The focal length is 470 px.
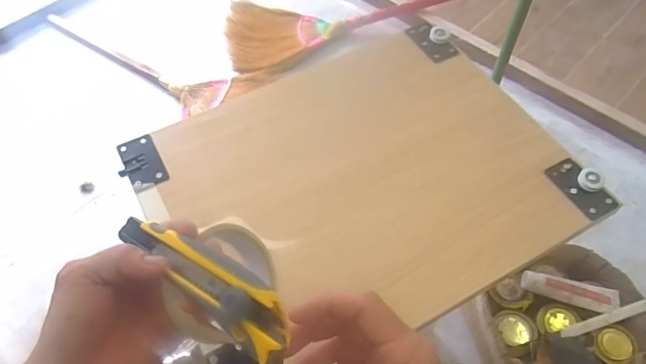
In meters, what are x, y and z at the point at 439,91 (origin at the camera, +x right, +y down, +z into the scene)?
(0.167, -0.127, 0.681)

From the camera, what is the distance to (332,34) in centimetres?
130.6

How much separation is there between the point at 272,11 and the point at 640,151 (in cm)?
100.2

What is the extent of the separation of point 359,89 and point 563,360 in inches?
20.04

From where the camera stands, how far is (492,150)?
61.5cm

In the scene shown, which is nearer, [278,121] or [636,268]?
[278,121]

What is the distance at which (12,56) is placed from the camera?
1243 millimetres

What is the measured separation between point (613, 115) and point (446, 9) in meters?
1.07

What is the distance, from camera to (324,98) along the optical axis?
27.27 inches

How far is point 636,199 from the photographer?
970 mm

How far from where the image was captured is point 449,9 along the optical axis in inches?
78.11

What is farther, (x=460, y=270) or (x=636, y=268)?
(x=636, y=268)

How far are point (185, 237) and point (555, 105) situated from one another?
41.71 inches

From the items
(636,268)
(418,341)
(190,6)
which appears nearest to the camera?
(418,341)

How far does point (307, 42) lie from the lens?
128.6cm

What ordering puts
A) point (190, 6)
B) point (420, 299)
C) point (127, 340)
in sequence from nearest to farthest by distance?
point (127, 340)
point (420, 299)
point (190, 6)

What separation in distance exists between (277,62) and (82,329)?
3.358ft

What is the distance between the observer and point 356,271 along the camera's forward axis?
52.6 centimetres

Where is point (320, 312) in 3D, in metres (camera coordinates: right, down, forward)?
(-0.001, 0.077, 0.272)

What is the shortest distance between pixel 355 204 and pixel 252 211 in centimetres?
12.7

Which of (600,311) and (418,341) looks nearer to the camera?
(418,341)

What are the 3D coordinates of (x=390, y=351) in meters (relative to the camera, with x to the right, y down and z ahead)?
(0.038, 0.095, 0.256)

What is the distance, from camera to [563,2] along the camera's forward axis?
6.464 feet
